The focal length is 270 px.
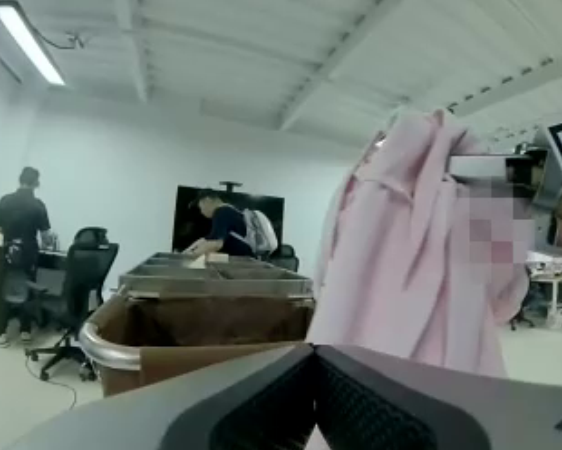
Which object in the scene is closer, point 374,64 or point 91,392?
point 91,392

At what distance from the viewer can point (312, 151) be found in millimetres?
3978

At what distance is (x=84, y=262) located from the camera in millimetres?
1822

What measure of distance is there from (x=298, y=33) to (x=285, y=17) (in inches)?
8.88

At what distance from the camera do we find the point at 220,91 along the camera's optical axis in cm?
326.9

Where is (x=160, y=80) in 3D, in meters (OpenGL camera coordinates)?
(-1.527, 1.744, -3.039)

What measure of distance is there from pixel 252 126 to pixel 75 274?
284.8cm

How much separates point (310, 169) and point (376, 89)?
149.2 centimetres

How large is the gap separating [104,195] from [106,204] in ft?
0.367

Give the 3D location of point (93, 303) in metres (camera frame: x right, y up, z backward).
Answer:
(-1.425, -0.602, -1.882)

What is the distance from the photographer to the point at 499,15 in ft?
4.546

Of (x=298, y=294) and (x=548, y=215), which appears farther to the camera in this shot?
(x=298, y=294)

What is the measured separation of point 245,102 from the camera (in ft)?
11.631

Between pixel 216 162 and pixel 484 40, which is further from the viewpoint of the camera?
pixel 216 162

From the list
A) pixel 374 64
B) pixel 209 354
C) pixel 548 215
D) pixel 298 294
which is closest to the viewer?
pixel 548 215

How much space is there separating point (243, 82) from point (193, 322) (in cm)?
313.1

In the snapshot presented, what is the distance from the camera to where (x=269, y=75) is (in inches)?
111.42

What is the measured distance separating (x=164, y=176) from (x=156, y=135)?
553mm

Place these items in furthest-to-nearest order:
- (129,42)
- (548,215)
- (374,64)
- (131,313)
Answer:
(374,64)
(129,42)
(131,313)
(548,215)

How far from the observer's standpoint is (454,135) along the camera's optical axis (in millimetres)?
250

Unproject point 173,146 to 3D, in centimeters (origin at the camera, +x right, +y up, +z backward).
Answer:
(-140.7, 99.9, -338.9)

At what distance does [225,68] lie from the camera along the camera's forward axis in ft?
9.010

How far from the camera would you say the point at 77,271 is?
5.846 ft
